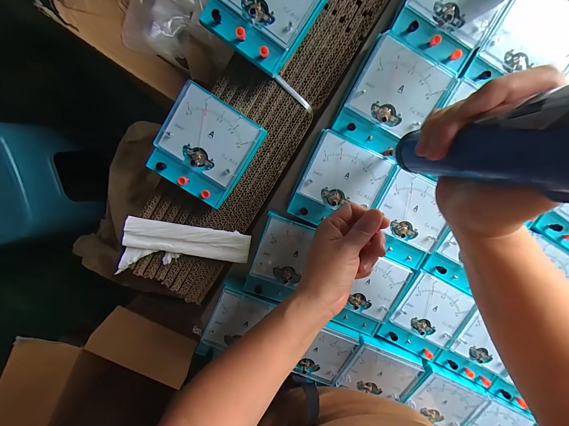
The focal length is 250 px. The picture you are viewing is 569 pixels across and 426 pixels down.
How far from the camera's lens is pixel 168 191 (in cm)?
32.9

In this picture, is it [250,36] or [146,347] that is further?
[146,347]

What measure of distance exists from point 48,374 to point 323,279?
34.44 inches

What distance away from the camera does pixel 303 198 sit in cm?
31.6

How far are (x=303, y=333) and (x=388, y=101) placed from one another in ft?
0.900

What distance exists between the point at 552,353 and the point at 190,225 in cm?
37.3

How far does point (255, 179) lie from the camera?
33.5 centimetres

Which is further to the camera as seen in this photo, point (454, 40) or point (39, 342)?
point (39, 342)

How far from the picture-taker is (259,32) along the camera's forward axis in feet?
0.909

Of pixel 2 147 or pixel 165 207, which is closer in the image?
pixel 165 207

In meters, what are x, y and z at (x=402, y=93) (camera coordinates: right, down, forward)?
(0.137, -0.139, 0.290)

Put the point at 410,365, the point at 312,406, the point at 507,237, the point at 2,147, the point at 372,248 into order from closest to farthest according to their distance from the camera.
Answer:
1. the point at 507,237
2. the point at 372,248
3. the point at 312,406
4. the point at 410,365
5. the point at 2,147

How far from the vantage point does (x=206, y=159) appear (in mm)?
297

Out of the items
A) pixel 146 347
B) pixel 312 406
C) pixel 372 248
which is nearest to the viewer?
pixel 372 248

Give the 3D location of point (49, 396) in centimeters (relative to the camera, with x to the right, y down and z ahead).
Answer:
(-65.8, 51.7, 70.3)

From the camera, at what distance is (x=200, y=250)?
13.21 inches

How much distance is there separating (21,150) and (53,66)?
14.29 inches

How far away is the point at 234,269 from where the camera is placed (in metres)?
0.372

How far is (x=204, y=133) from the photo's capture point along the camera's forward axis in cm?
29.2

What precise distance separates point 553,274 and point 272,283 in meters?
0.268

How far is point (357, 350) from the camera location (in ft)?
1.124

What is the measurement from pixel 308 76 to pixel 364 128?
9.7cm

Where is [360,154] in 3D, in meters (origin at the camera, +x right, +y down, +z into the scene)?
(0.093, -0.072, 0.306)
